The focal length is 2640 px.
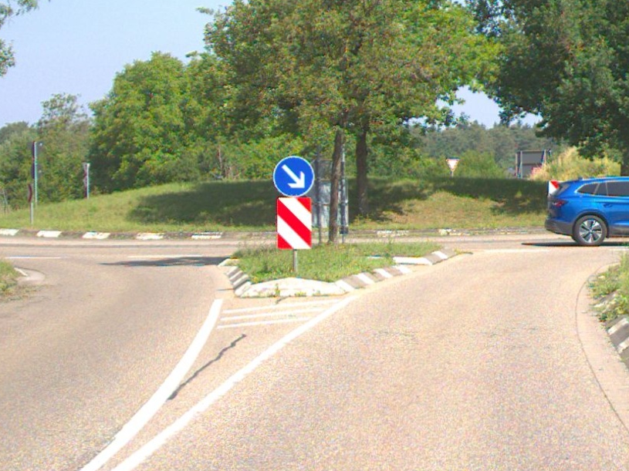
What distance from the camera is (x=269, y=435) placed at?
16191 millimetres

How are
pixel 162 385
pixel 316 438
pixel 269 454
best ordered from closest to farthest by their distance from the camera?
1. pixel 269 454
2. pixel 316 438
3. pixel 162 385

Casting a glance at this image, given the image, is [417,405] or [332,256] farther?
[332,256]

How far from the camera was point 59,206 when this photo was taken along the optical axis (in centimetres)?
7447

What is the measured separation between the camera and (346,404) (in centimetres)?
1863

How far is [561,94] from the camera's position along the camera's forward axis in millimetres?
69871

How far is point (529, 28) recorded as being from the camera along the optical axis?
230 ft

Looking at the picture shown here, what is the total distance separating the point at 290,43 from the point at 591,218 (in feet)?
40.3

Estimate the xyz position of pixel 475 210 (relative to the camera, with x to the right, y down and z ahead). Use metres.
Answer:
(4.26, -0.68, 69.75)

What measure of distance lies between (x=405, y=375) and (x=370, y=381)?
35.7 inches

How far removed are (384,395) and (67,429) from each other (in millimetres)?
3241

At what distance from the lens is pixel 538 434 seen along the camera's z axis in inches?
639

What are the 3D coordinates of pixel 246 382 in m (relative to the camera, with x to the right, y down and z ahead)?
(-0.51, 1.11, 20.21)

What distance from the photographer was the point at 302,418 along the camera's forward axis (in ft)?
57.2

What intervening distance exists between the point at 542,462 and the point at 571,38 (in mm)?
55171

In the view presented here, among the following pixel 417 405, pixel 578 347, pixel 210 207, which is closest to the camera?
pixel 417 405

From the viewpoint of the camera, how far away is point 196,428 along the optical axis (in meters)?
16.7

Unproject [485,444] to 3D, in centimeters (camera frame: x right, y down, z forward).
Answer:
(101, 123, 1563)

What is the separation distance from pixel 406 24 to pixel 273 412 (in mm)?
36759

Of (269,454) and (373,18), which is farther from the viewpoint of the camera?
(373,18)

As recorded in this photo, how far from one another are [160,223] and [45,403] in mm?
48926

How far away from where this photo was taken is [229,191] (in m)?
73.7

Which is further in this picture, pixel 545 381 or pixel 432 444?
pixel 545 381
